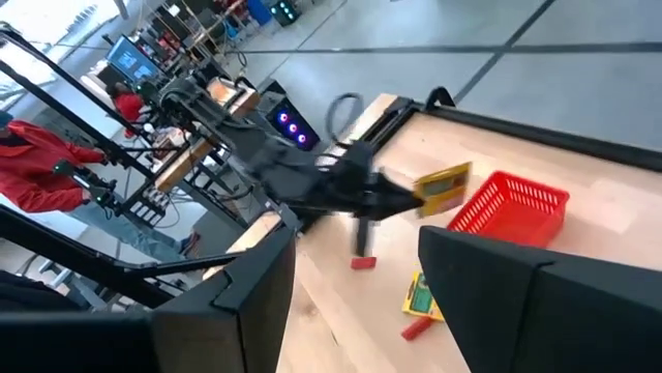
### Looking through the gripper camera, what's the vertical distance between the gripper's aim line and the red block @ [421, 324]?
A: down: 11.9 in B: up: 11.9 in
A

### How far is it, along the gripper's heading, from the fingertips to the red block @ [421, 324]?
A: 11.2 in B: 4.6 in C: 7.1 in D: 2.9 in
A

### Say whether the arm needs to shift left or right to align with the red block @ [421, 324].
A: left B: right
B

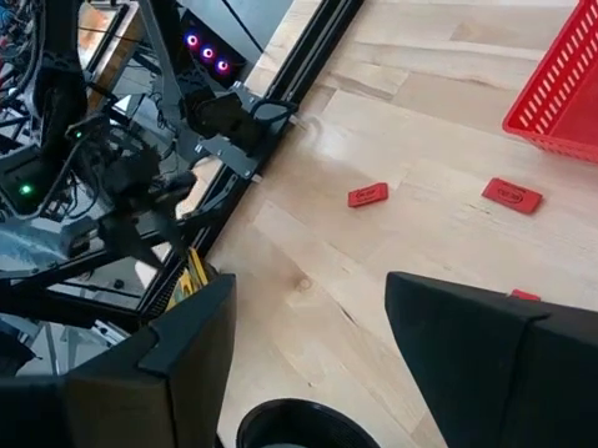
### Looking through the gripper camera, what's the vertical distance between the gripper's aim line and the basket @ [594, 111]?
A: up: 1.0 in B: down: 1.0 in
A

### How far is it, along the gripper's heading, from the fingertips to the tiny red block @ [502, 192]?
A: 6.4 in B: 3.9 in C: 10.4 in
C

### Say whether the arm needs to shift left or right to align with the tiny red block @ [502, 192].
A: left B: right
B

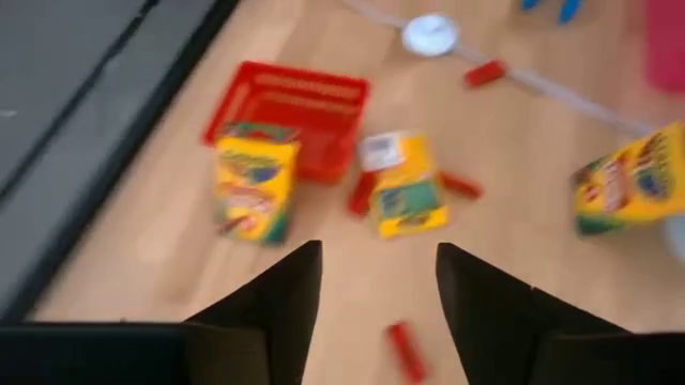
### How far is it, along the gripper's heading, from the fingertips to the yellow-and-green crayon box @ [628, 185]?
A: 14.2 in B: 7.5 in
B

### Say whether the arm needs to shift left or right to align with the yellow-and-green crayon box @ [628, 185].
A: right B: left
A

